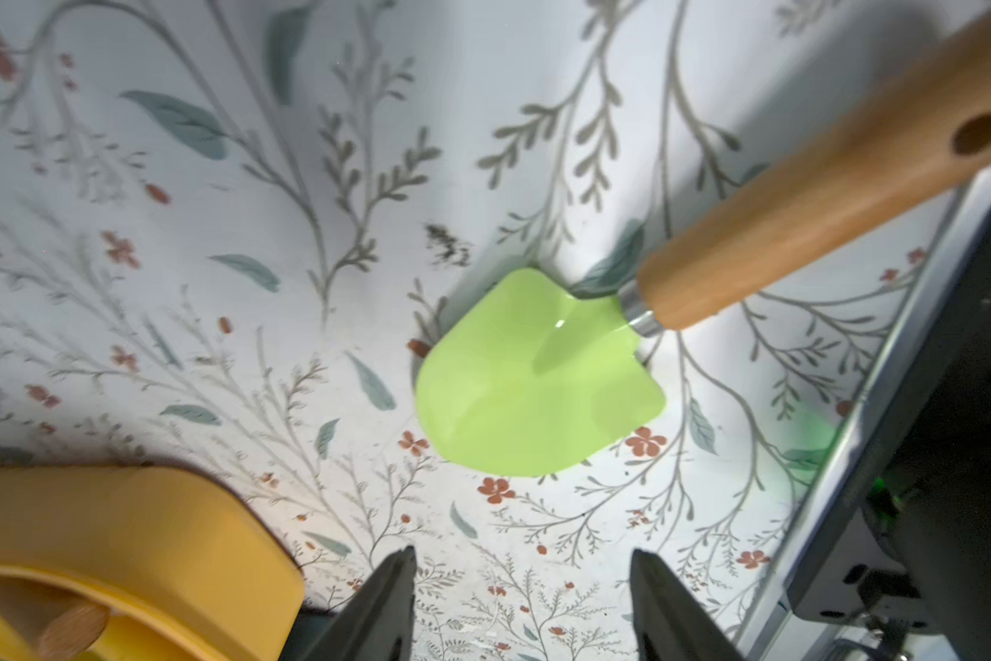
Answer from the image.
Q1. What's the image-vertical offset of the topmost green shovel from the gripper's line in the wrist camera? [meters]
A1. Just 0.005m up.

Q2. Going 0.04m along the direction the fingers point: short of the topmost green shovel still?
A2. yes

